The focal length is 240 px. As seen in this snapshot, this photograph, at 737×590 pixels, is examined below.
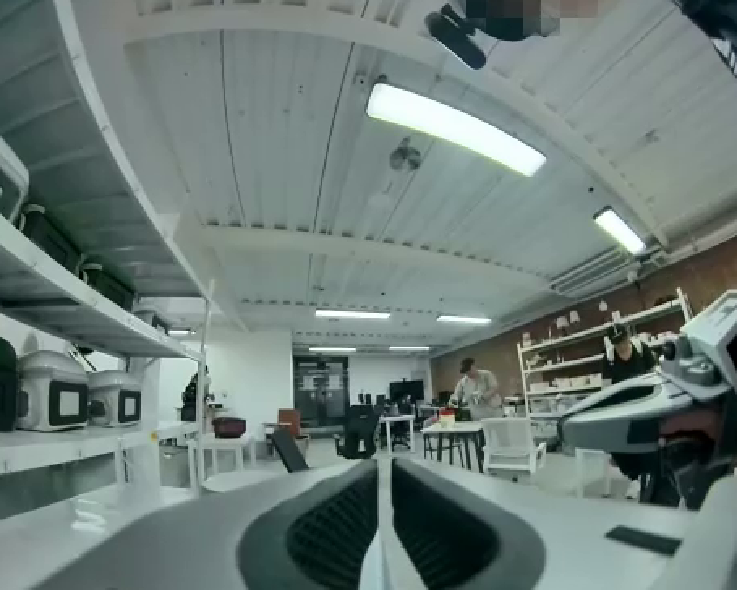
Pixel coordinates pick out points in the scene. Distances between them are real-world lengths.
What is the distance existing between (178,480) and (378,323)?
4.482 meters

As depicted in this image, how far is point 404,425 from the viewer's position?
15.000ft

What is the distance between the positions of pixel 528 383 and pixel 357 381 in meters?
3.616

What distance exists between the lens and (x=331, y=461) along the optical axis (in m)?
3.702

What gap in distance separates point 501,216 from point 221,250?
125.64 inches

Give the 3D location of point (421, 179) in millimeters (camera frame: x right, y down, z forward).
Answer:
(443, -1004, 2022)

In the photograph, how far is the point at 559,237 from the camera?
259.9 cm

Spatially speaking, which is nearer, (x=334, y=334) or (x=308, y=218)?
(x=308, y=218)

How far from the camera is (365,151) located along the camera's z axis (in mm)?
1782

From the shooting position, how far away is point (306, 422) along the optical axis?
483.4 centimetres

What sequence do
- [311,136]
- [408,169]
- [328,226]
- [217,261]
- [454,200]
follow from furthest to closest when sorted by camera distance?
[217,261]
[328,226]
[454,200]
[311,136]
[408,169]

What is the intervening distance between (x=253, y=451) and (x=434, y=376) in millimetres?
4183

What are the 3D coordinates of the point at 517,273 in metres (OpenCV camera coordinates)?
(2.271, -0.401, 3.410)

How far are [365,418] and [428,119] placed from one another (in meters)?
3.127

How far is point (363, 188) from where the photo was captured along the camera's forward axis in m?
2.129

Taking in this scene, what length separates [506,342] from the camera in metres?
4.948

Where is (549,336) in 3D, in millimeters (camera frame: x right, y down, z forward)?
(3304, 646, 3741)

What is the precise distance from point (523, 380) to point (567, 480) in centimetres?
244.1

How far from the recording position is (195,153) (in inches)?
62.63

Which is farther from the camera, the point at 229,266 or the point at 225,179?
the point at 229,266

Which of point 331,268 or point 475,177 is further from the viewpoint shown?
point 331,268

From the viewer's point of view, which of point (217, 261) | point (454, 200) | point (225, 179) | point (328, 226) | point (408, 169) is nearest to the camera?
point (408, 169)

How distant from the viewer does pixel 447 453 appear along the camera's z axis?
3.396m
